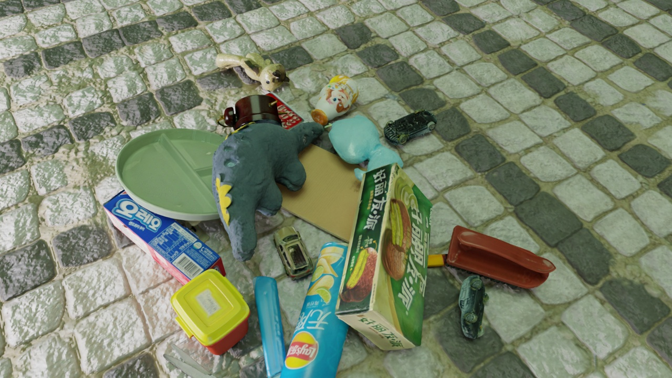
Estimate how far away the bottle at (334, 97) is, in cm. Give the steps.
Opposite edges: (350, 78), (318, 123)
Actual size ≈ 10.5 cm
Size in pixels = √((350 - 318)² + (123 - 78)²) = 55 px
Focal length ≈ 480 px
Distance from the camera = focal length × actual size / size in pixels = 480 × 10.5 / 55 = 91.6 cm
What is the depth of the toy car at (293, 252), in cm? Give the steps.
Opposite edges: (283, 227), (303, 277)
Actual size ≈ 8.1 cm
Size in pixels = √((303 - 283)² + (277 - 227)²) = 54 px
Distance from the camera = focal length × actual size / size in pixels = 480 × 8.1 / 54 = 72.0 cm
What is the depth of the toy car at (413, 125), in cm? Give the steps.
Opposite edges: (384, 137), (436, 118)
Actual size ≈ 10.1 cm
Size in pixels = √((436 - 384)² + (137 - 118)²) = 55 px
Distance from the camera = focal length × actual size / size in pixels = 480 × 10.1 / 55 = 88.1 cm
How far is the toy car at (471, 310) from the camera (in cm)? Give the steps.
Opposite edges: (476, 274), (467, 338)
Actual size ≈ 8.9 cm
Size in pixels = √((476 - 467)² + (338 - 274)²) = 65 px
Distance from the camera = focal length × actual size / size in pixels = 480 × 8.9 / 65 = 65.7 cm
